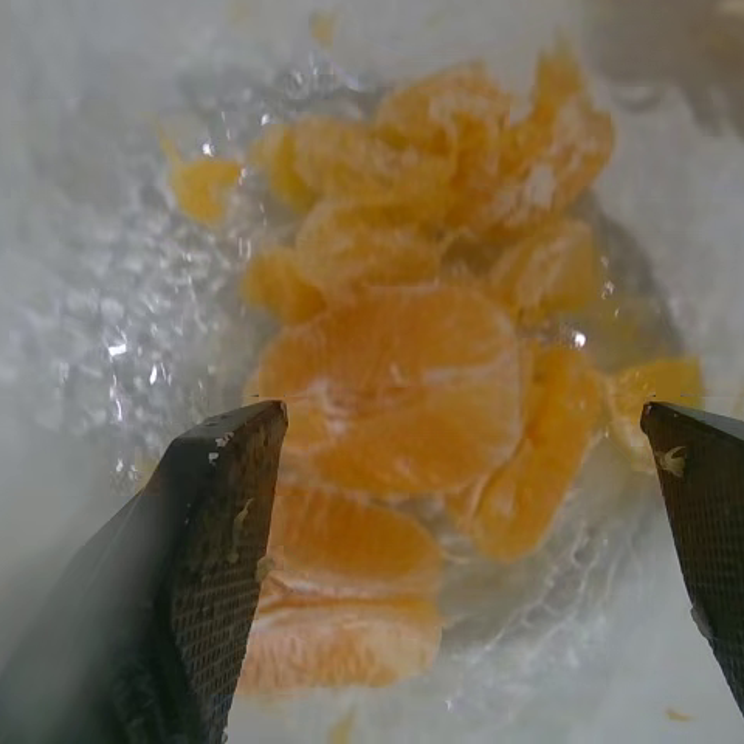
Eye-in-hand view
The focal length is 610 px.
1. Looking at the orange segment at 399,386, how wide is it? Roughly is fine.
5 centimetres
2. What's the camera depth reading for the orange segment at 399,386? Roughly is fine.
12 centimetres
